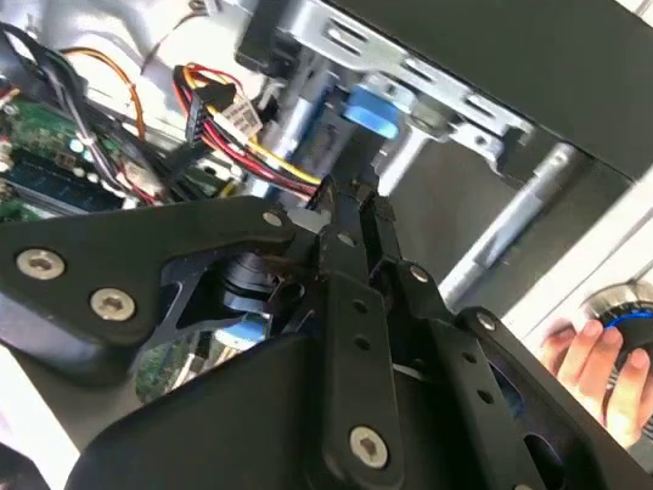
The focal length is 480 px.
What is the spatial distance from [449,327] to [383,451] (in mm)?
42

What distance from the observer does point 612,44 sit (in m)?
0.131

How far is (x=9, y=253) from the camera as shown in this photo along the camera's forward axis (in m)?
0.067

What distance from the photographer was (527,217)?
0.165 metres

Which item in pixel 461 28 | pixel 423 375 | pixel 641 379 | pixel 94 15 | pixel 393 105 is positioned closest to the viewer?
pixel 423 375

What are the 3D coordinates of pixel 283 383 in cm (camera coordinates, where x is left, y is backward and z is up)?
(0.7, -7.5, -2.2)

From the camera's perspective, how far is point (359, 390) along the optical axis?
0.071 meters

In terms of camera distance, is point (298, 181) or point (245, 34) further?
point (298, 181)

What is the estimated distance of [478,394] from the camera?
0.085 meters

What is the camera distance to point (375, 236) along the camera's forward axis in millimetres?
142

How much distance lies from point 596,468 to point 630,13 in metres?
0.114

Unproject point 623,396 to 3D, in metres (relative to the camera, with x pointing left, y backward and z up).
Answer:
(-0.231, -0.377, -0.118)

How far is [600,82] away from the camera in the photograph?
0.137m

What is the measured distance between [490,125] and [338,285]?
0.084 metres

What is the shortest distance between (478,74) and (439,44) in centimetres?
1.4

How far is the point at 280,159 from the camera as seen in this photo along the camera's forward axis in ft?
0.545

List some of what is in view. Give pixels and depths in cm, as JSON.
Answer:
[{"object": "knob", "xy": [632, 314], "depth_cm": 39.2}]

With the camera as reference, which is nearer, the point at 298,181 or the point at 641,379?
the point at 298,181
